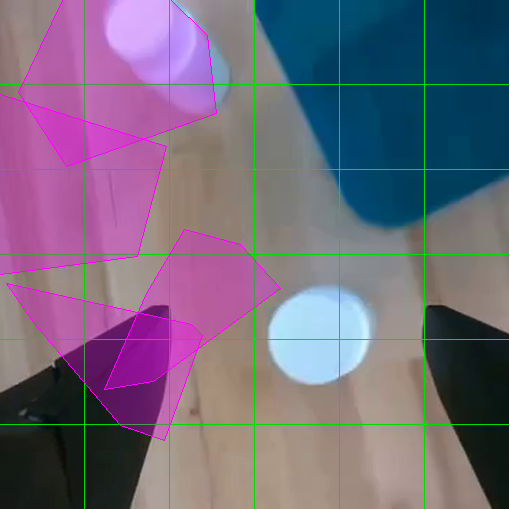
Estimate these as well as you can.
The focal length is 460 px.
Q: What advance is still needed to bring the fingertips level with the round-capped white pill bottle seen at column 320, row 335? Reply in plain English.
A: It's 2.4 inches.
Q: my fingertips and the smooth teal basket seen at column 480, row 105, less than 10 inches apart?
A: yes
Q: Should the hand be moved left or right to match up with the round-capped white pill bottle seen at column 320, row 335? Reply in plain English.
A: Pretty sure it's right.
